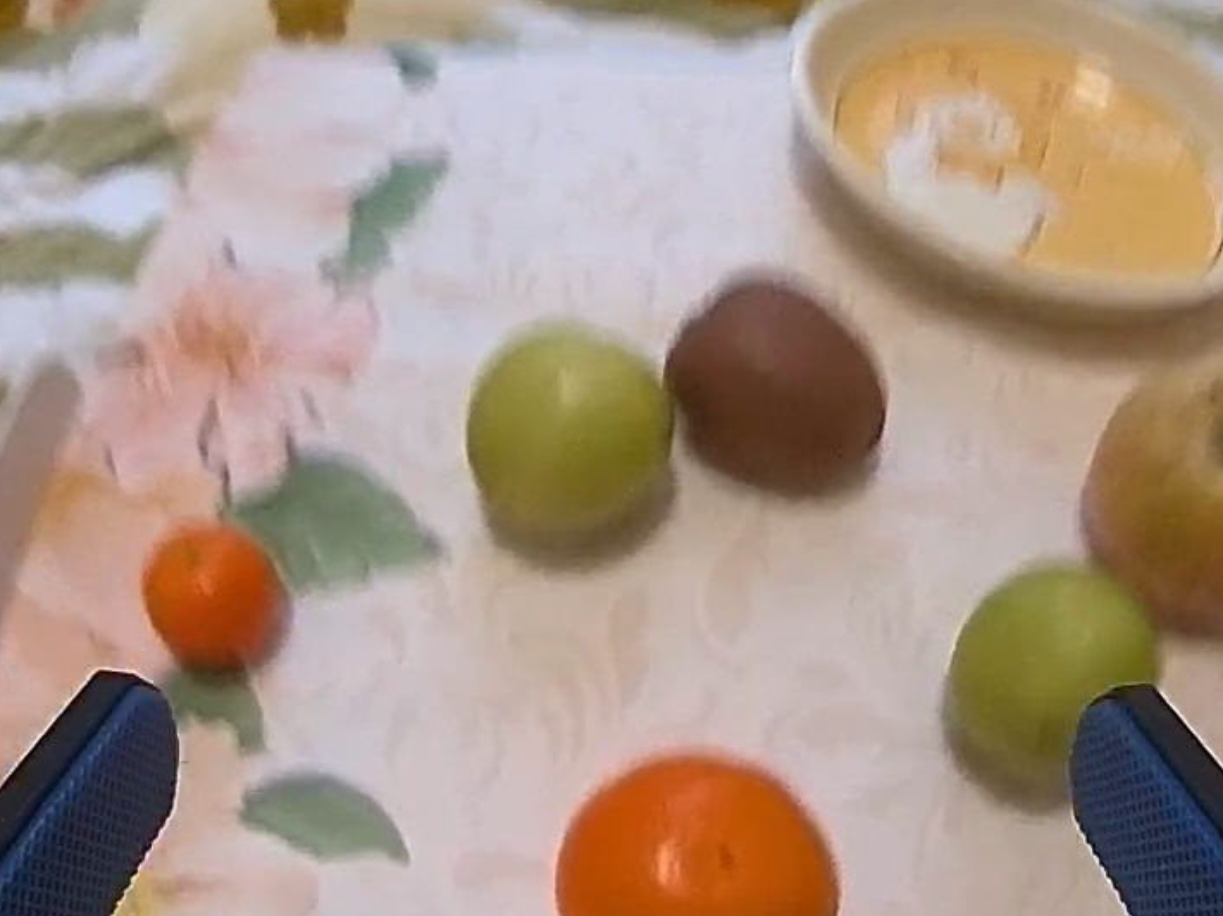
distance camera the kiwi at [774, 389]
0.284 m
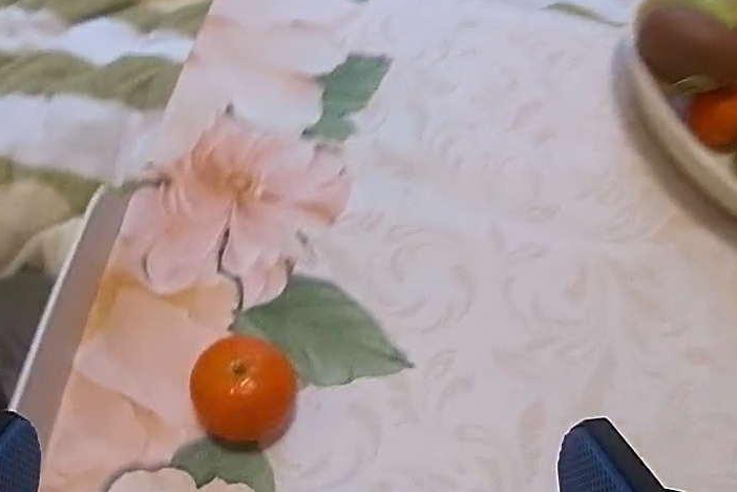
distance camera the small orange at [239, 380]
0.212 m
